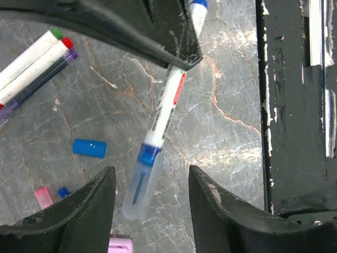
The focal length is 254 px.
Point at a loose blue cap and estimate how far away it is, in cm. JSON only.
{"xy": [89, 148], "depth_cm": 24.9}
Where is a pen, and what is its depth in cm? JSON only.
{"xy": [164, 106], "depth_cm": 14.0}
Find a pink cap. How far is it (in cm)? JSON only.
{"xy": [120, 248], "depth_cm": 25.9}
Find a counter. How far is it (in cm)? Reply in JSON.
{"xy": [230, 69], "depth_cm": 25.8}
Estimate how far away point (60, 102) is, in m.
0.26
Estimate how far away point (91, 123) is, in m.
0.26
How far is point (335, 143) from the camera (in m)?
0.27
